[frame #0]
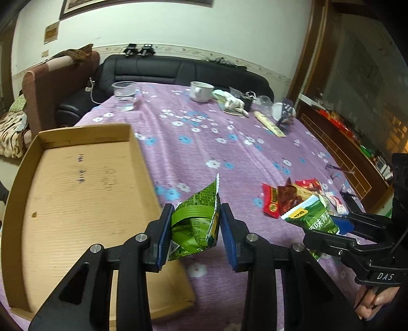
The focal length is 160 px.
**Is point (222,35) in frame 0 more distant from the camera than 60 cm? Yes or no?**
Yes.

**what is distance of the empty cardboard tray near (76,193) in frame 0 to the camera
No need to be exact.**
17 cm.

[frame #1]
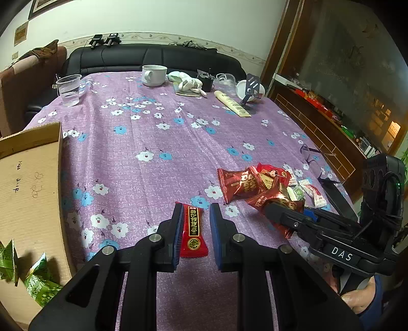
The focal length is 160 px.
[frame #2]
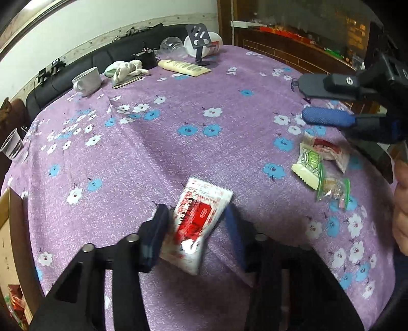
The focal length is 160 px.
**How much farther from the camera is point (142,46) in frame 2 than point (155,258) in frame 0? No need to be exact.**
94 cm.

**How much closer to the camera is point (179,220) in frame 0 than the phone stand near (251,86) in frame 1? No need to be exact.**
35 cm.

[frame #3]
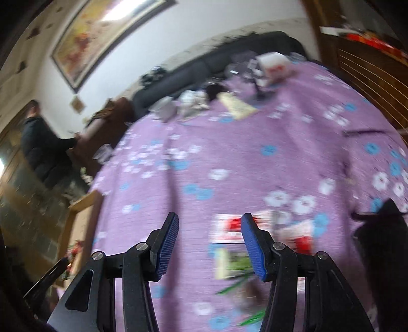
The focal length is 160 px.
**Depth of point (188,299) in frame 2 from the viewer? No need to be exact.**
9 cm.

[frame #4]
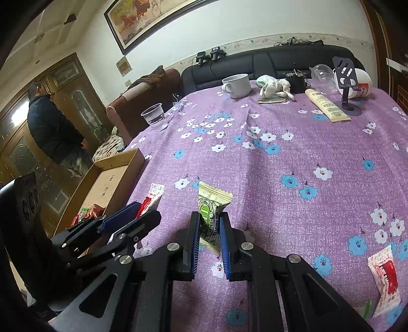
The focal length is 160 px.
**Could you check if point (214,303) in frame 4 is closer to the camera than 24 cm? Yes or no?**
Yes.

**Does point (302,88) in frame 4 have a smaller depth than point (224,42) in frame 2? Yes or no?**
Yes.

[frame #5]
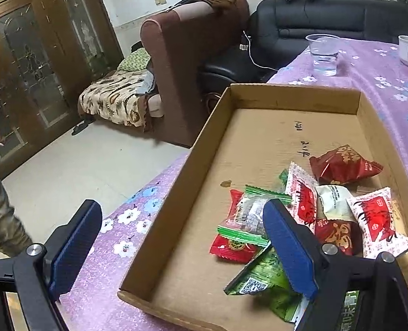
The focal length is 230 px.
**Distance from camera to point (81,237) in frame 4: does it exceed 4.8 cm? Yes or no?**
Yes.

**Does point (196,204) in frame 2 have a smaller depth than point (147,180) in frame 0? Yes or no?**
Yes.

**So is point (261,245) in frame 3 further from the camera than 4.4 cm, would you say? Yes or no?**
Yes.

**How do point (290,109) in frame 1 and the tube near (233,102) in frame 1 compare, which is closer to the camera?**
The tube near (233,102) in frame 1.

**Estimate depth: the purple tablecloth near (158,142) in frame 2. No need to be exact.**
18 cm.

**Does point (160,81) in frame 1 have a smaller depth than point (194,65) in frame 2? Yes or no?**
No.

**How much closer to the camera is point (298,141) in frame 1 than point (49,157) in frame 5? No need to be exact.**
167 cm.

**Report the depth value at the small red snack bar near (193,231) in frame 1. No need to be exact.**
16 cm.

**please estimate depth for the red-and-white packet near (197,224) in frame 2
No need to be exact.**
11 cm.

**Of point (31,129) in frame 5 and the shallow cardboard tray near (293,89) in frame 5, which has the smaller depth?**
The shallow cardboard tray near (293,89) in frame 5.

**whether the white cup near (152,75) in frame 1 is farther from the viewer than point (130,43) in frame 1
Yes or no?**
No.

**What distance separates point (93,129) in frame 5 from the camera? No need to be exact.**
232 cm.

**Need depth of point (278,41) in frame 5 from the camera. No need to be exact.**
133 cm.

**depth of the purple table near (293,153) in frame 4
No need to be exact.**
21 cm.

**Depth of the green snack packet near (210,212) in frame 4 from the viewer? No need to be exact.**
11 cm.

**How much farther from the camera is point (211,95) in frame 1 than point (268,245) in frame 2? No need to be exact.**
43 cm.

